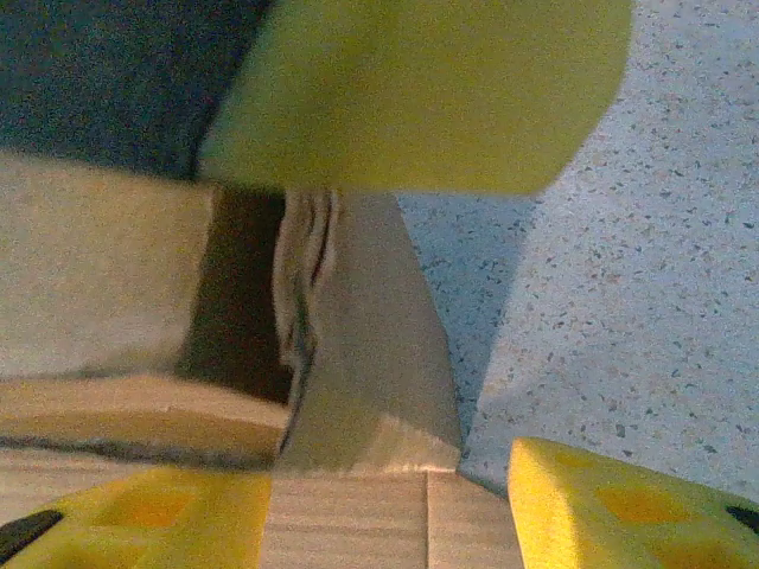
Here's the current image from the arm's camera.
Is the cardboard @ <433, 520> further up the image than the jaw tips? No.
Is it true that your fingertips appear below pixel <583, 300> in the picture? Yes.
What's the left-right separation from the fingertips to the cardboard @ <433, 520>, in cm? It's 1.8 centimeters right.
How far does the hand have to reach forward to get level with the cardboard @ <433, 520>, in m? 0.048 meters from the fingertips.
